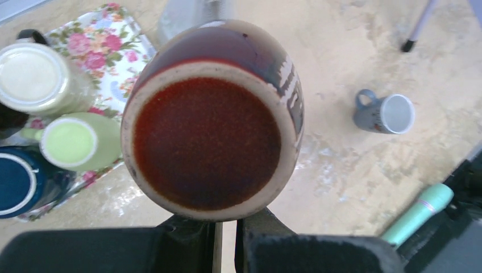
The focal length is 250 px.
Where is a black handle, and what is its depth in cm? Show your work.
Position in the image: (32, 34)
Endpoints: (19, 32), (45, 38)
Size in pixels = √((45 − 19)² + (38 − 32)²) = 27 px
Real size ≈ 3.5 cm
Distance from the camera = focal length × real size ÷ size in pixels = 250 × 3.5 ÷ 27 = 32.4 cm
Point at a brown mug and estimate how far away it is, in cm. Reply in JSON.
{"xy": [211, 130], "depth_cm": 6.0}
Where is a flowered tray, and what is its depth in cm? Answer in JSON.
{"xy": [101, 40], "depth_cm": 37.9}
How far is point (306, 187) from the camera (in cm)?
46.9
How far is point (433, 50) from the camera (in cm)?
55.8
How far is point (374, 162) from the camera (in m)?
0.51
